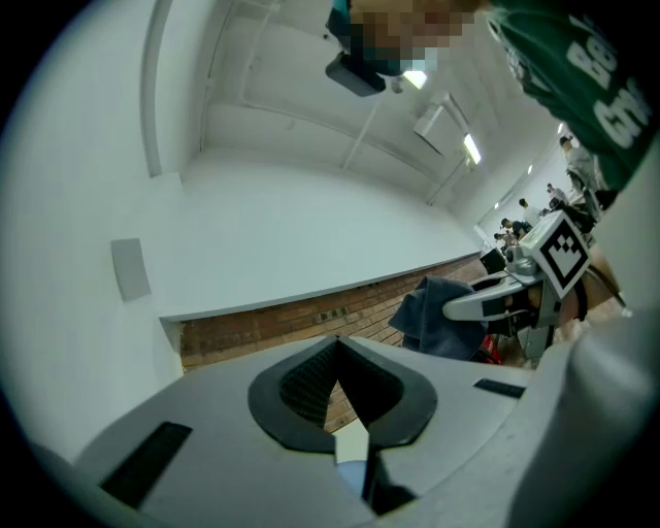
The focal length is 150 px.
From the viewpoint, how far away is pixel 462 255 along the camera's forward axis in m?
2.14

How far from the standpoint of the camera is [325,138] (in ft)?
5.39

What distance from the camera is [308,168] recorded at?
162.1 cm

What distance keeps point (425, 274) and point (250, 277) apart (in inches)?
65.92

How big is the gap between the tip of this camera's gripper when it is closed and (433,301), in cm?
14.4

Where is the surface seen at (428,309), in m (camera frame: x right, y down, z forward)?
(0.126, 0.062, 0.182)

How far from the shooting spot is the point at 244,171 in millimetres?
1167

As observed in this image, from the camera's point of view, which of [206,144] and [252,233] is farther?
[206,144]

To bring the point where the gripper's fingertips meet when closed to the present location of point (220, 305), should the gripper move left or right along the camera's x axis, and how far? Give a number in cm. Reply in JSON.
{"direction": "left", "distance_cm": 49.4}

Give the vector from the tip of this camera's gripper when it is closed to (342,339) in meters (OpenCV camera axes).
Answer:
(-0.002, 0.000, -0.010)

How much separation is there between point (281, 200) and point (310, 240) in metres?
0.44

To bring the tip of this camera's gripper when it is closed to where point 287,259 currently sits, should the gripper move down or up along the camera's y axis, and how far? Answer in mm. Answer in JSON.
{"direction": "up", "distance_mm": 73}

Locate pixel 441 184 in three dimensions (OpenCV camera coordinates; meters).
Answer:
(2.417, -1.761, 2.838)

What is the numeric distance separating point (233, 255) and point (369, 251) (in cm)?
91.7

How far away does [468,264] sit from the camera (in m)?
2.41

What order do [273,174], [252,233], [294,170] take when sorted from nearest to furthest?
1. [252,233]
2. [273,174]
3. [294,170]

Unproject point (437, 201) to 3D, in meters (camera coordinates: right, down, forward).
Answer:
(2.506, -1.475, 3.190)

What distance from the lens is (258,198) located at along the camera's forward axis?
103.6 centimetres

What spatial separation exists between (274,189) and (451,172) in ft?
11.89

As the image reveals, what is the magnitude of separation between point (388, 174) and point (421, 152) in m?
0.74

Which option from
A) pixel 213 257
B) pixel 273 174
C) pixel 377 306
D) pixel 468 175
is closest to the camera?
pixel 213 257

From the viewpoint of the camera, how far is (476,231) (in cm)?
331.0

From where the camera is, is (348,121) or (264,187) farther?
(348,121)

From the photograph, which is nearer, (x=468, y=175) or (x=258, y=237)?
(x=258, y=237)

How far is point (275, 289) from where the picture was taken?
0.72 m

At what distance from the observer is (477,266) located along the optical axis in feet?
8.70

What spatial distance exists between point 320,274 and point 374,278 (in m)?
0.40
